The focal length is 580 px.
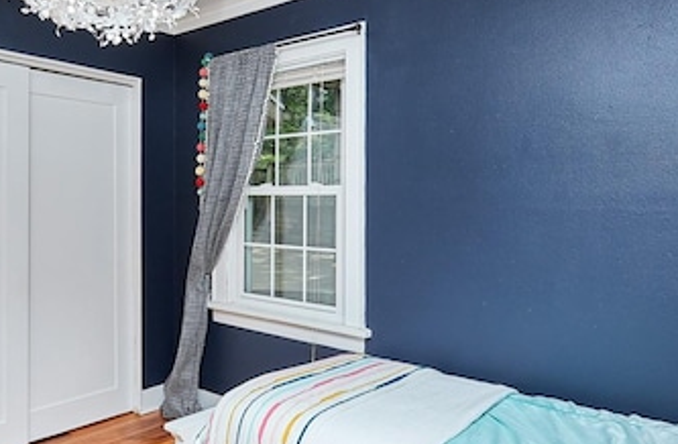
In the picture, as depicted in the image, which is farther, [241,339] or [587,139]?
[241,339]

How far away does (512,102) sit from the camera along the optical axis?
2.61 meters

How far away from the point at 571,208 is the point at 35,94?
8.58ft

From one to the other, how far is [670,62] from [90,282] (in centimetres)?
291

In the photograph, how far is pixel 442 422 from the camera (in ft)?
6.62

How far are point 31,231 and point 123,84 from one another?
1059 mm

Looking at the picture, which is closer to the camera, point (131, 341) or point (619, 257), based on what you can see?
point (619, 257)

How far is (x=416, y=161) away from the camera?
111 inches

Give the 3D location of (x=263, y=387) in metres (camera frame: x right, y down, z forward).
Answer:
(-0.29, 0.62, 2.19)

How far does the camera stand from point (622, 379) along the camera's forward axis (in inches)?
96.1

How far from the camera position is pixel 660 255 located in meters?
2.37

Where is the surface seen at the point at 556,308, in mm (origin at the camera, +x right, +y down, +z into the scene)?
(825, 336, 2543)

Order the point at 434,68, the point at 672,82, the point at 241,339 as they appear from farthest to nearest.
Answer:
the point at 241,339 → the point at 434,68 → the point at 672,82

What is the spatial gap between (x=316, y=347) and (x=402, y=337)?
51 centimetres

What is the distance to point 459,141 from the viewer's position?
273 centimetres

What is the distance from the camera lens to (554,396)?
2574 mm

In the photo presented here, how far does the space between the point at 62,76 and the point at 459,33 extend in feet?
6.82

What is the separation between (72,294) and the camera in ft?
10.3

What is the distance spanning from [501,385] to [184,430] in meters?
1.28

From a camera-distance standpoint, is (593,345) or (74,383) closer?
(593,345)

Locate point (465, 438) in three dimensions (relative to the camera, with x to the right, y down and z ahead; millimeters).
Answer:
(362, 660, 1924)

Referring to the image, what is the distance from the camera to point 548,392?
8.45 ft

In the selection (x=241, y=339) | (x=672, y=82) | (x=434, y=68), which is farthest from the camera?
(x=241, y=339)
